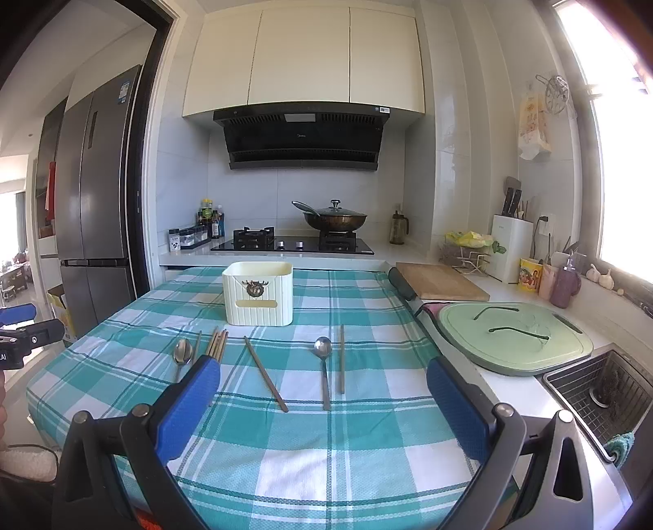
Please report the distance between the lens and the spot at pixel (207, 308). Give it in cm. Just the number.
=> 64.6
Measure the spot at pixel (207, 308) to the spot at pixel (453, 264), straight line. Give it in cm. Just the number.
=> 89.4
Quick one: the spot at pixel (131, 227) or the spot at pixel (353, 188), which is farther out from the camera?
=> spot at pixel (353, 188)
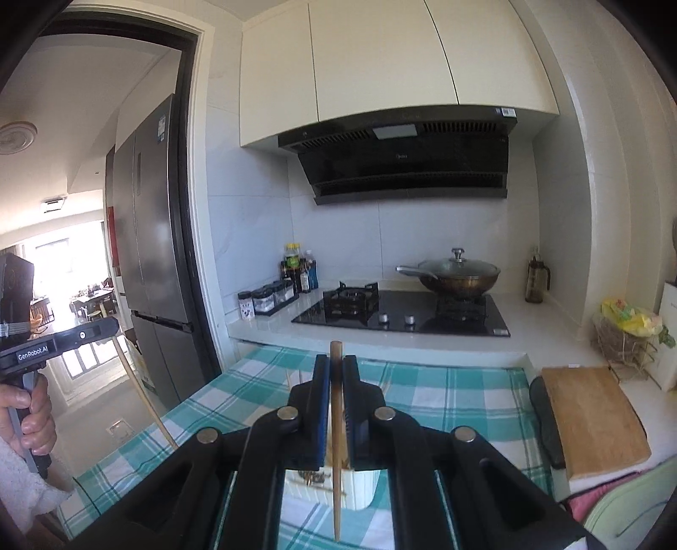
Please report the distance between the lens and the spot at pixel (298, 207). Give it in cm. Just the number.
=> 133.1
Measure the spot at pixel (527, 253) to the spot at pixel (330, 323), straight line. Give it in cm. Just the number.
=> 94.2
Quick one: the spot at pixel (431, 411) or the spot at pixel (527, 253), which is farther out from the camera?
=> spot at pixel (527, 253)
